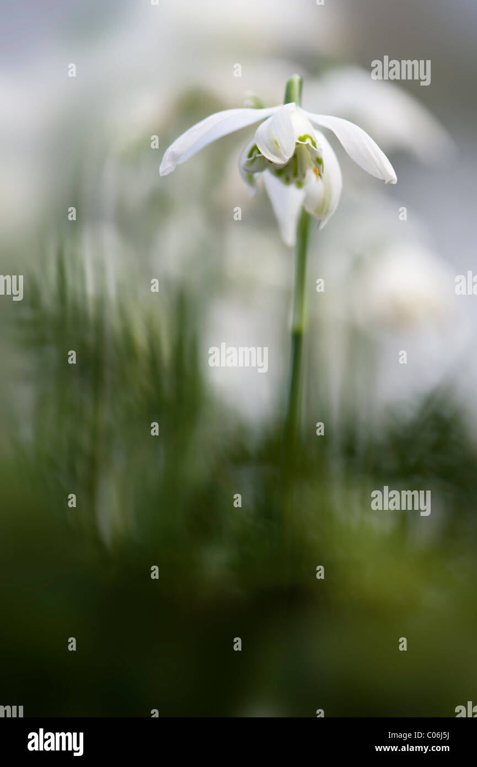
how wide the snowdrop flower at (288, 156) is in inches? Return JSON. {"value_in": 1.4}
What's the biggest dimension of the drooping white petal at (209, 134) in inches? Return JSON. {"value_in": 0.9}
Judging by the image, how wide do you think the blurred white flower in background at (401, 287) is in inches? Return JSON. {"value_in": 0.9}
